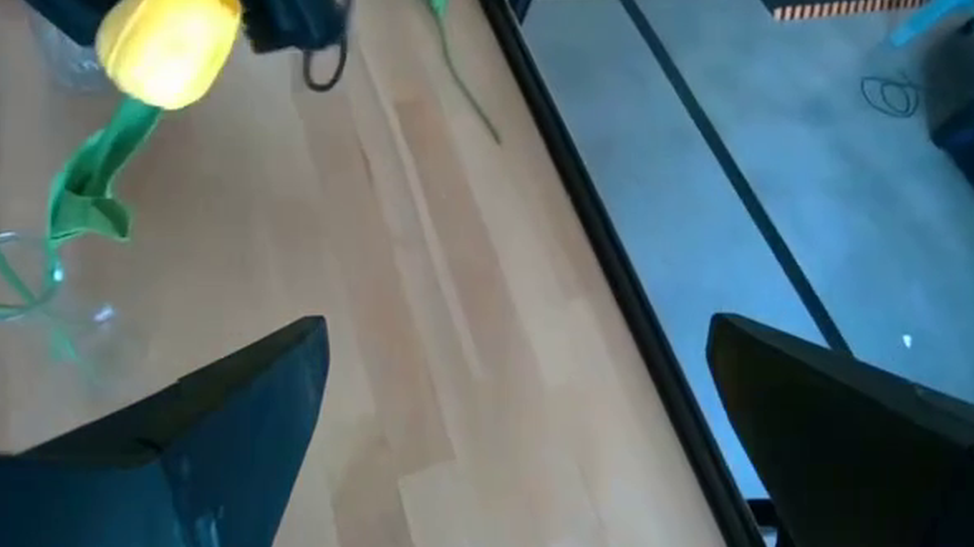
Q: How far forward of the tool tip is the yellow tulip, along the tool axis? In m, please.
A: 0.081 m
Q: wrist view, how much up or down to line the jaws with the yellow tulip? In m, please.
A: Up: 0.063 m
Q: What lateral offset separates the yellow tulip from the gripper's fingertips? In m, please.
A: Left: 0.099 m
